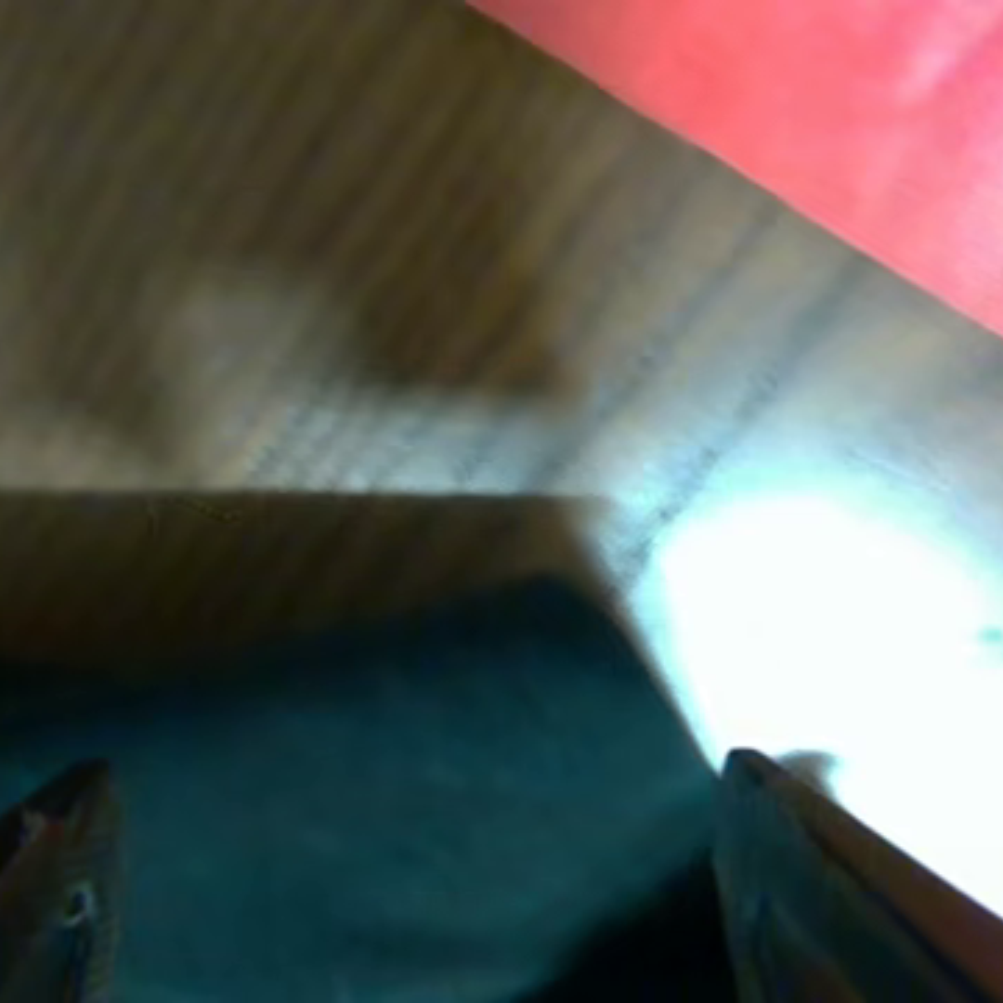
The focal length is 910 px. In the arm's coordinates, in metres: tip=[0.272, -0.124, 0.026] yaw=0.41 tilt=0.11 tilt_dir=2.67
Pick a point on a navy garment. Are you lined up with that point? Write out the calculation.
Navy garment: pixel (416, 798)
Where the gripper would land: (423, 716)
Error right in the picture ~ 0.000 m
Error up in the picture ~ -0.012 m
Picture right, in the arm's axes = (cos(yaw), sin(yaw)) = (cos(0.41), sin(0.41)) = (0.917, 0.399)
Picture up, in the arm's axes = (-sin(yaw), cos(yaw)) = (-0.399, 0.917)
Move = error right * picture right + error up * picture up = 0.000 * (0.917, 0.399) + (-0.012) * (-0.399, 0.917) = (0.005, -0.011) m
Goal = tip + move = (0.272, -0.124) + (0.005, -0.011) = (0.277, -0.135) m
Distance to move = sqrt(0.005**2 + (-0.011)**2) = 0.012 m
Lined up (within 0.02 m)? 0.012 < 0.02, so yes
